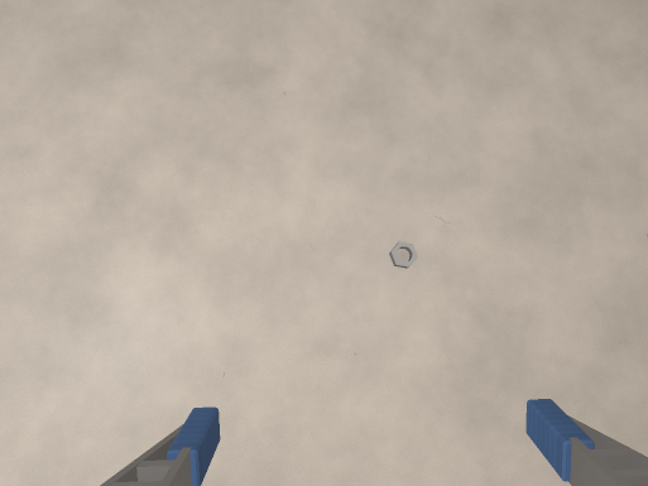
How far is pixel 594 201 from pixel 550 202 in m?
0.033

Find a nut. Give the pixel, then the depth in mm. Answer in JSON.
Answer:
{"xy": [408, 249], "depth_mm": 290}

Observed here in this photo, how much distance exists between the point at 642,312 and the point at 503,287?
0.098m

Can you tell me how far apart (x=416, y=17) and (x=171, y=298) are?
0.915 ft

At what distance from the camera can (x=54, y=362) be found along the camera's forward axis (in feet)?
0.916

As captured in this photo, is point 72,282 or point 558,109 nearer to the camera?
point 72,282

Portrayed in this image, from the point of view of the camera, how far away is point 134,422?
274 millimetres

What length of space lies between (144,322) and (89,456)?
8.4 cm

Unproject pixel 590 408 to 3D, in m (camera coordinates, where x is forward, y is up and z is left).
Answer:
(0.281, -0.108, -0.175)

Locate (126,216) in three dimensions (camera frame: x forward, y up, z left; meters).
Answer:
(0.295, 0.019, 0.135)

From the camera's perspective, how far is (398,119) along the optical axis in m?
0.311

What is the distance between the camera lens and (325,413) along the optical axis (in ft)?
0.910

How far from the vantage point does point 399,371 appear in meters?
0.282

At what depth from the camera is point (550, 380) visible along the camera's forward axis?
28.3 cm

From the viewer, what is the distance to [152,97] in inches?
12.18

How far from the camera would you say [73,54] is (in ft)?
1.029
